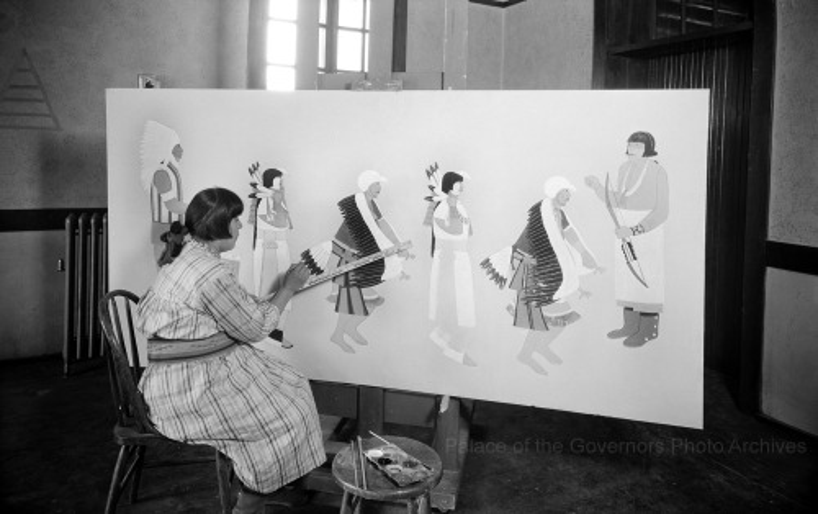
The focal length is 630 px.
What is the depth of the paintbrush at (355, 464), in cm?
162.2
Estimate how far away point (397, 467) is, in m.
1.618
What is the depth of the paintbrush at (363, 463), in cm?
157.5
